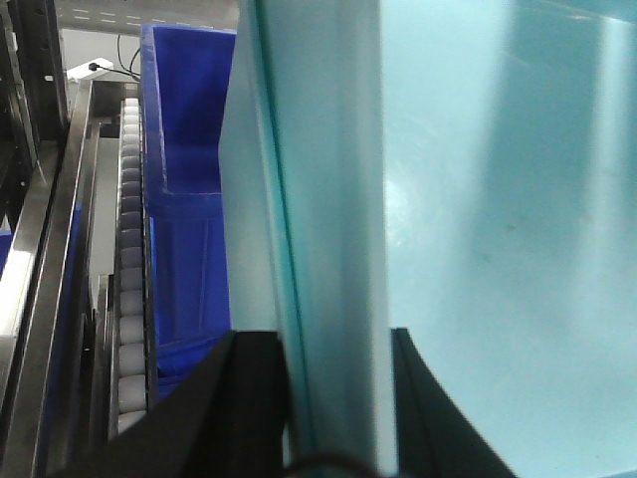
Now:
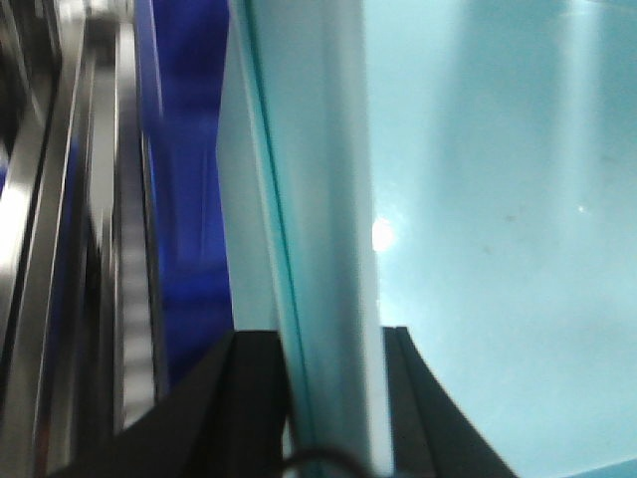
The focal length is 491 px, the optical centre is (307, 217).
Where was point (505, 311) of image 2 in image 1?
[496, 371]
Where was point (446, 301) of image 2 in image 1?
[438, 361]
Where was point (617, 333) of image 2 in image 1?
[608, 391]
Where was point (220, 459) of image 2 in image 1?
on the gripper
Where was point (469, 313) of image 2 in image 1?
[461, 373]
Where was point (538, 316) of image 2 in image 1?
[530, 375]
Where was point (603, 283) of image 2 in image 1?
[592, 341]
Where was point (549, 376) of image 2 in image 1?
[543, 437]
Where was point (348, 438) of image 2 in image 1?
on the gripper
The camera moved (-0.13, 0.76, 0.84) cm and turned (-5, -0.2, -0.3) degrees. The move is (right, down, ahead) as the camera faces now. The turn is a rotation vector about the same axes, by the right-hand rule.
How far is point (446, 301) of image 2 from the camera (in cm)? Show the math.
Match in image 1: (438, 361)
Lens distortion: small
With the camera's turn undone = (438, 361) rotated by (5, 0.2, 0.3) degrees = (436, 316)
Shift in y = 316 - 301 = 15 px
Pixels from centre = 316 - 217 = 99 px
Depth = (focal length * move down - pixels from centre * move ahead) / shift = (491 * 0.76 - 99 * 0.84) / 15 = (373.16 - 83.16) / 15 = 290 / 15 = 19.3 cm
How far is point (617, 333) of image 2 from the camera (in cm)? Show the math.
Match in image 1: (608, 391)
Lens distortion: small
With the camera's turn undone = (608, 391) rotated by (5, 0.2, 0.3) degrees = (602, 346)
Shift in x = 602 - 617 = -15 px
Pixels from centre = 602 - 307 = 295 px
Depth = (focal length * move right - pixels from centre * move ahead) / shift = (491 * (-0.13) - 295 * 0.84) / (-15) = (-63.83 - 247.8) / (-15) = -311.63 / (-15) = 20.8 cm
